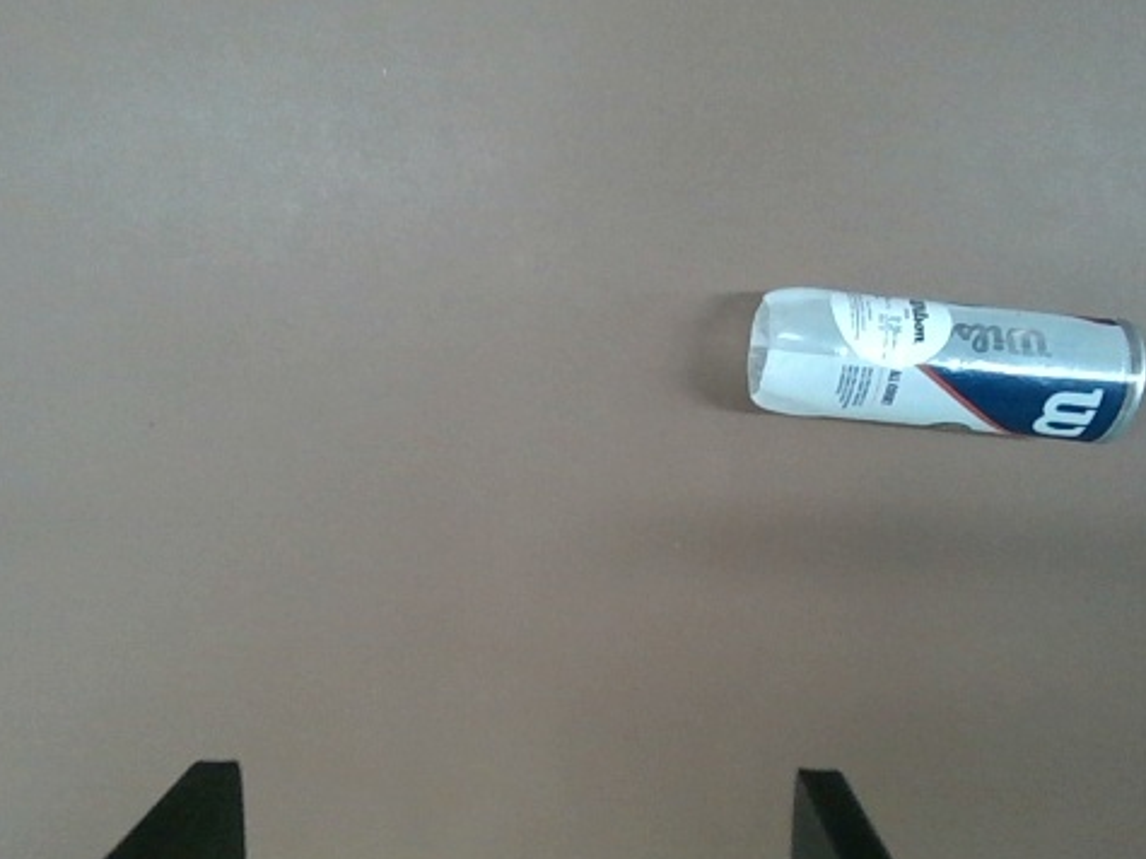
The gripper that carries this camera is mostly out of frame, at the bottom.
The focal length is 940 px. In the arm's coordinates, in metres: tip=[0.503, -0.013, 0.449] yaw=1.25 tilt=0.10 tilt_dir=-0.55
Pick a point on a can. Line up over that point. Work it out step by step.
Can: pixel (831, 351)
Spot straight below the gripper: (579, 434)
Offset right in the picture ≈ 0.145 m
Offset up in the picture ≈ 0.056 m
Picture right, in the arm's axes = (cos(yaw), sin(yaw)) = (cos(1.25), sin(1.25)) = (0.315, 0.949)
Picture up, in the arm's axes = (-sin(yaw), cos(yaw)) = (-0.949, 0.315)
Move = offset right · picture right + offset up · picture up = 0.145 · (0.315, 0.949) + 0.056 · (-0.949, 0.315) = (-0.007, 0.155) m
Target = tip + move = (0.503, -0.013) + (-0.007, 0.155) = (0.496, 0.142) m
Length of the move = √((-0.007)² + 0.155²) = 0.155 m
Lined up already (within 0.02 m)? 0.155 ≥ 0.02, so no
